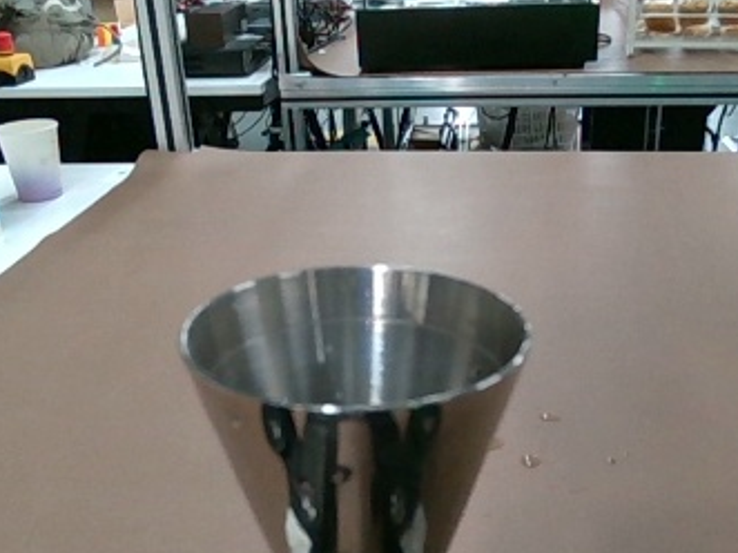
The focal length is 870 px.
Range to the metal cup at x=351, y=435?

Somewhere near 102 mm.

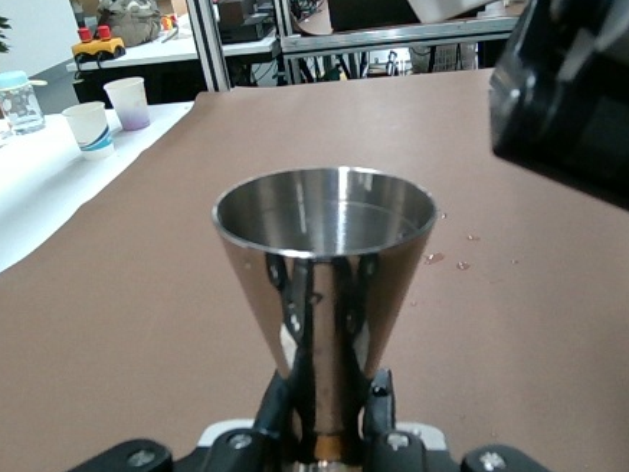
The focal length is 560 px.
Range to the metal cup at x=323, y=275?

Somewhere near 105 mm.

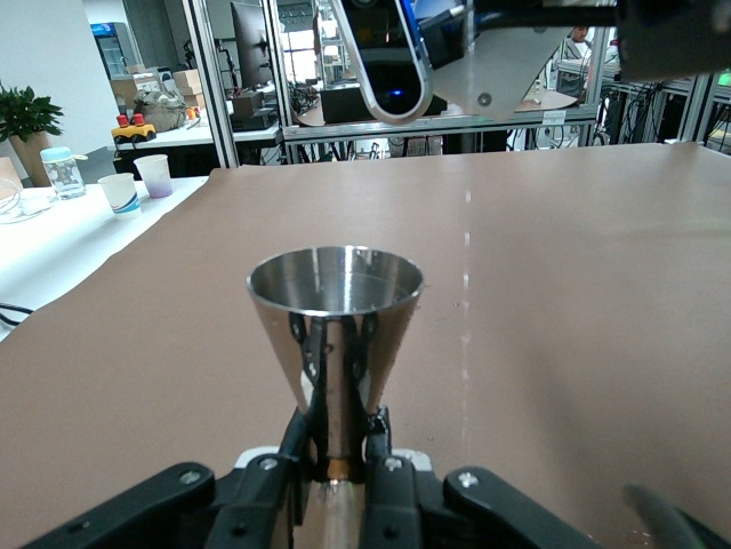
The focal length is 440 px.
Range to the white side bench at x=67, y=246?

Somewhere near 810 mm.

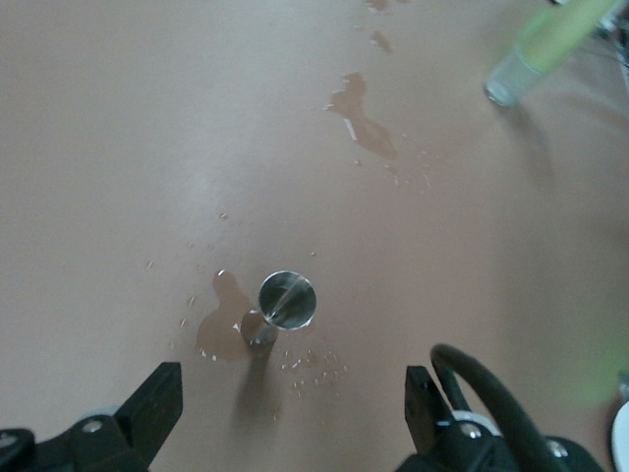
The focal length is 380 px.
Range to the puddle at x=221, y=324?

Somewhere near 392 mm.

